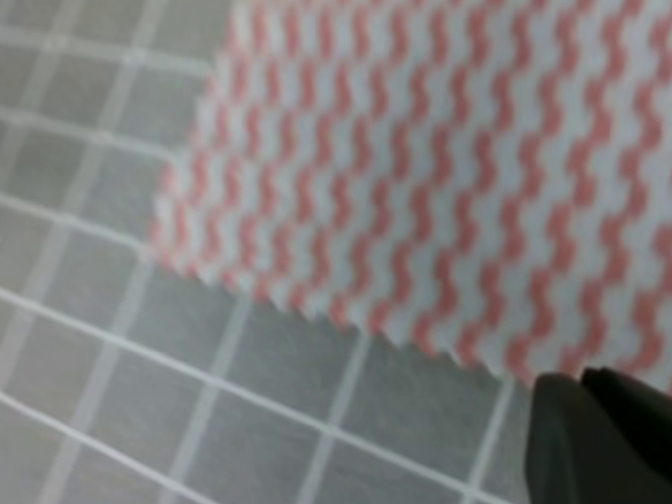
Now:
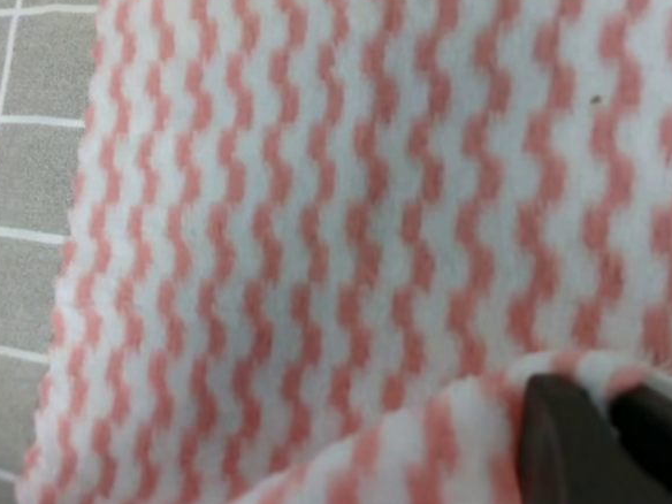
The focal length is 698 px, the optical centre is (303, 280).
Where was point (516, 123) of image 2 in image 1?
out of view
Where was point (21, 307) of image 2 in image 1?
[194, 21]
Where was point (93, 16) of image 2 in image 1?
out of view
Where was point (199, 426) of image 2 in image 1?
[334, 105]
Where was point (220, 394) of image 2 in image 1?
[355, 82]
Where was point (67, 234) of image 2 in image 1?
out of view
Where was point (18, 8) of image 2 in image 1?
out of view
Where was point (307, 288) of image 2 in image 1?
[442, 4]
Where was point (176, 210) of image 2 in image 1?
out of view
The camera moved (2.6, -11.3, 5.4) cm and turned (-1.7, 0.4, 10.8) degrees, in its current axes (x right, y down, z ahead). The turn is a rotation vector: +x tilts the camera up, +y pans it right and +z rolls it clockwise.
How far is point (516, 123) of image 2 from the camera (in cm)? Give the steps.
Same point in image 1: out of view, so can't triangulate
Depth by eye: about 17.4 cm
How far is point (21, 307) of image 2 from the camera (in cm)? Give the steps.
Same point in image 1: (194, 21)
Lens distortion: small
With the camera's turn undone = (194, 21) rotated by (1.7, -0.4, -10.8) degrees = (139, 23)
Shift in y = 23 - 307 = -284 px
Pixels from centre = 23 - 280 = -257 px
Depth = (focal length * move down - pixels from centre * move ahead) / shift = (698 * (-11.3) - (-257) * 5.4) / (-284) = (-7887.4 - (-1387.8)) / (-284) = -6499.6 / (-284) = 22.9 cm
